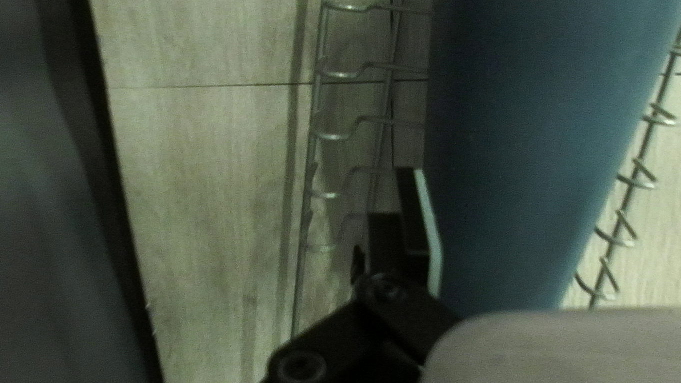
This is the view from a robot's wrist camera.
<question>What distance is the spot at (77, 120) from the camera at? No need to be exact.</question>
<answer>It's about 32 cm away.</answer>
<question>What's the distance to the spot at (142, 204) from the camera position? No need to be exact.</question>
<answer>Roughly 33 cm from the viewpoint.</answer>
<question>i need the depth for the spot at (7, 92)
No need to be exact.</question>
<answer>Approximately 28 cm.</answer>
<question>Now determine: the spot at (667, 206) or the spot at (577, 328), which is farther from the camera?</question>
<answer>The spot at (667, 206) is deeper.</answer>
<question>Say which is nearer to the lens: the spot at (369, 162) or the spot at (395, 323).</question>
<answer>The spot at (395, 323) is closest.</answer>
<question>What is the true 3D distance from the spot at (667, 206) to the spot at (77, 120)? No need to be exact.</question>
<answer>Straight line: 33 cm.</answer>
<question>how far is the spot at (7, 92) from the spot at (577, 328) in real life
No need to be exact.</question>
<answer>roughly 30 cm</answer>
